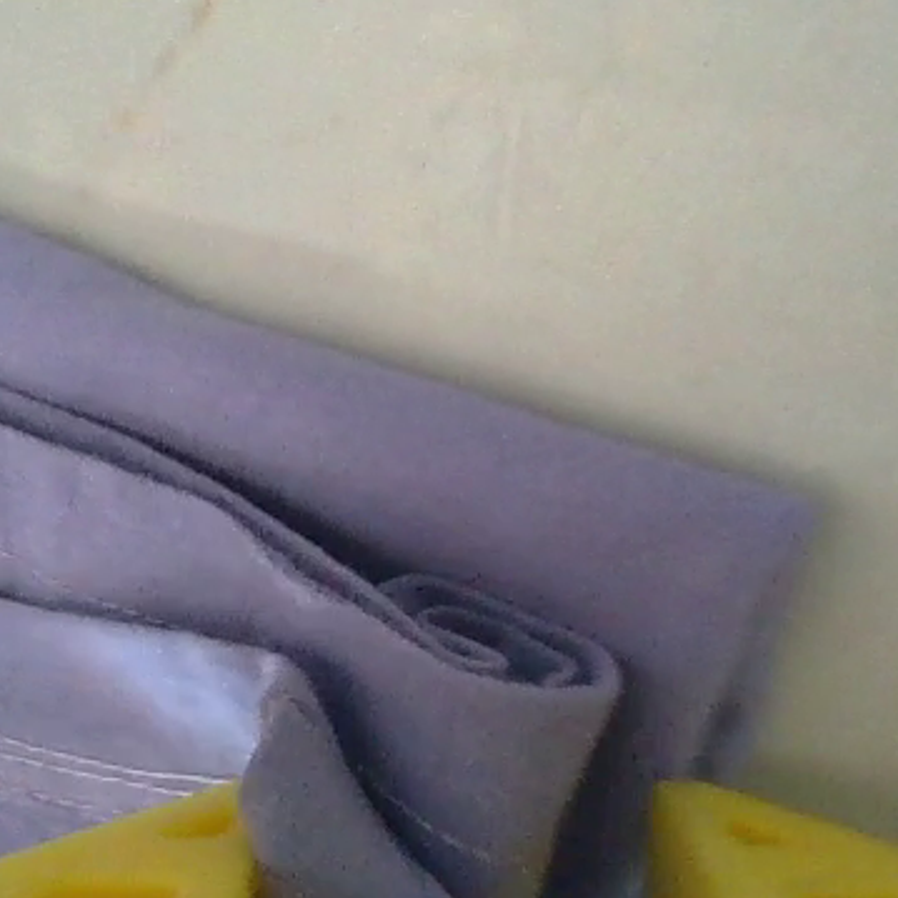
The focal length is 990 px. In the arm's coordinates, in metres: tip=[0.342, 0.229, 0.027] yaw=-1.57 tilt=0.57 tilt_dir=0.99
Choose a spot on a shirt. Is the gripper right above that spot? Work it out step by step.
Shirt: at (476, 676)
Spot straight below the gripper: (481, 824)
Error right in the image ≈ 0.003 m
Error up in the image ≈ 0.017 m
Image right, in the arm's axes = (cos(yaw), sin(yaw)) = (cos(-1.57), sin(-1.57)) = (0.001, -1.000)
Image up, in the arm's axes = (-sin(yaw), cos(yaw)) = (1.000, 0.001)
Move = error right · image right + error up · image up = 0.003 · (0.001, -1.000) + 0.017 · (1.000, 0.001) = (0.017, -0.003) m
New position = tip + move = (0.342, 0.229) + (0.017, -0.003) = (0.359, 0.226) m
Distance to move = √(0.017² + (-0.003)²) = 0.017 m
Lined up (within 0.02 m)? 0.017 < 0.02, so yes
